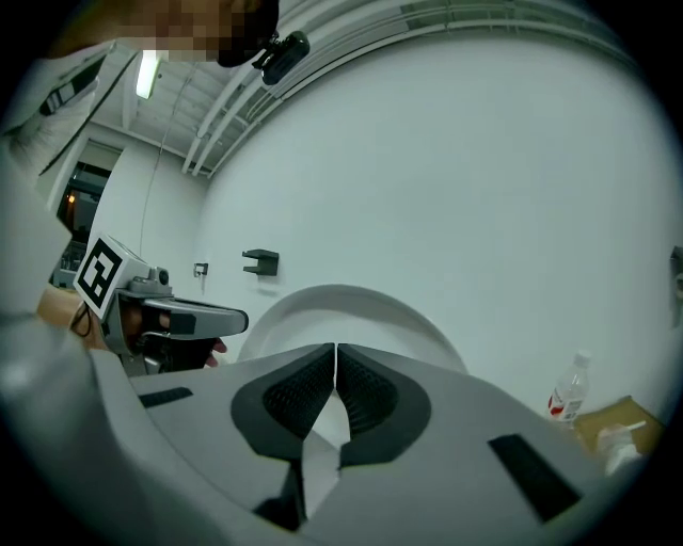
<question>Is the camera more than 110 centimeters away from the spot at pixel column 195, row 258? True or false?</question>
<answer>True</answer>
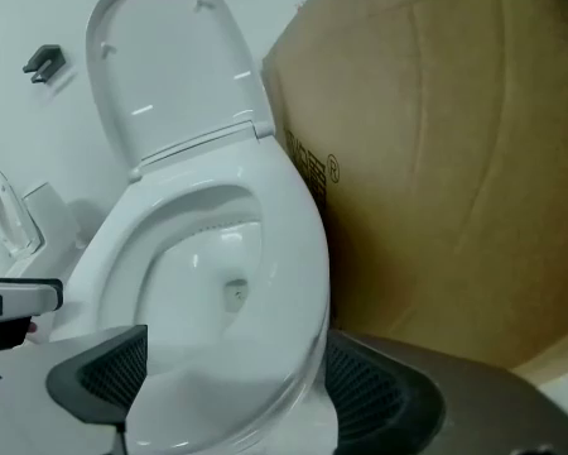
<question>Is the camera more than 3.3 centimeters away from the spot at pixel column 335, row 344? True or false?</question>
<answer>True</answer>
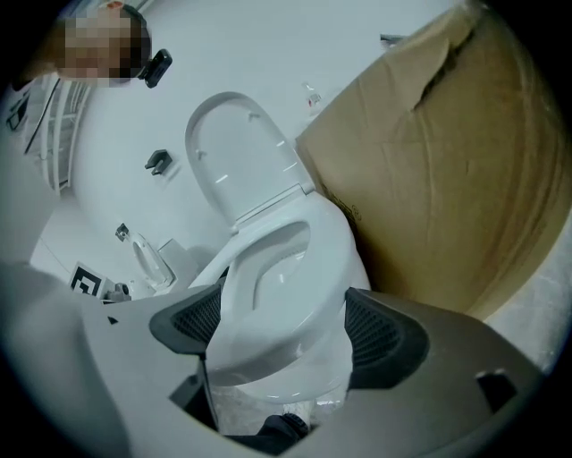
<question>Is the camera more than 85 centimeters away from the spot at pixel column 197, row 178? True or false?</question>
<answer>False</answer>
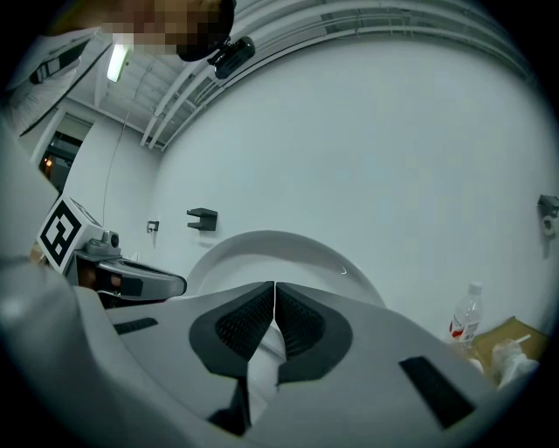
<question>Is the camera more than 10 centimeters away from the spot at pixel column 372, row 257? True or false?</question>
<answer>True</answer>
